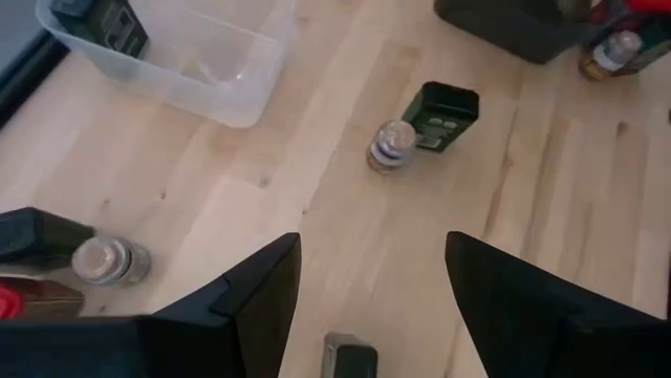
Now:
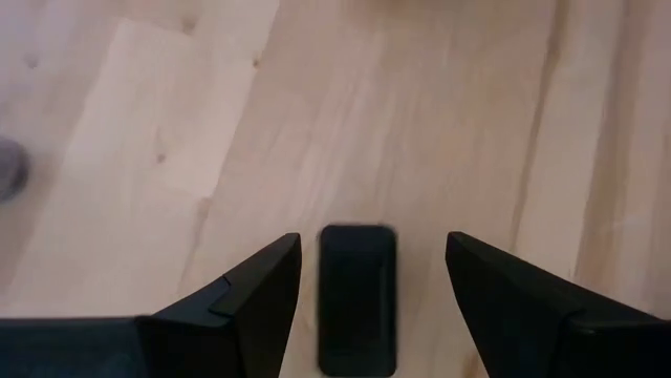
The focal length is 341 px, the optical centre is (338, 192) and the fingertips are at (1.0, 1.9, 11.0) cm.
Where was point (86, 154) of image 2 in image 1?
[190, 259]
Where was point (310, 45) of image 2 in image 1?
[340, 203]
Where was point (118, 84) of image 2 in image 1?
[215, 215]
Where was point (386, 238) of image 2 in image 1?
[372, 355]
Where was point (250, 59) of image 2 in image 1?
[300, 209]
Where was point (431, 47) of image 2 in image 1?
[416, 210]
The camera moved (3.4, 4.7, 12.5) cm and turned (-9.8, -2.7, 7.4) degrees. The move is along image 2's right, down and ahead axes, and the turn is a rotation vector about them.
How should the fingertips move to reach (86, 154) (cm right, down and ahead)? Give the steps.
Match in image 1: (190, 259)
Lens distortion: small
With the camera's turn undone = (190, 259) rotated by (9.8, 2.7, -7.4) degrees = (218, 216)
Parallax in x = 218 - 86 = 132 px
Pixels from centre = 218 - 338 = -120 px
Depth = (focal length × move right - pixels from centre × move ahead) / parallax = (341 × 3.4 - (-120) × 12.5) / 132 = (1159.4 - (-1500)) / 132 = 2659.4 / 132 = 20.1 cm
Right of the camera ≈ -15.0 cm
Down from the camera ≈ -2.3 cm
From the fingertips = (right, down, depth) - fingertips = (-15.0, -2.3, 20.1) - (1.0, 1.9, 11.0) = (-16.0, -4.2, 9.1) cm
Would the fingertips close on that exact spot? no
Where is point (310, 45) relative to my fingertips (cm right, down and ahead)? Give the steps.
Match in image 1: (340, 203)
Lens distortion: small
With the camera's turn undone = (340, 203) rotated by (9.8, 2.7, -7.4) degrees = (354, 143)
Parallax in y = 143 - 45 = 98 px
Pixels from centre = 143 - 192 = -49 px
Depth = (focal length × move down - pixels from centre × move ahead) / parallax = (341 × 4.7 - (-49) × 12.5) / 98 = (1602.7 - (-612.5)) / 98 = 2215.2 / 98 = 22.6 cm
Right of the camera = (x - centre x) × depth / focal length = (310 - 338) × 22.6 / 341 = -1.9 cm
Down from the camera = (y - centre y) × depth / focal length = (45 - 192) × 22.6 / 341 = -9.7 cm
From the fingertips = (right, down, depth) - fingertips = (-1.9, -9.7, 22.6) - (1.0, 1.9, 11.0) = (-2.9, -11.6, 11.6) cm
Would the fingertips close on that exact spot? no
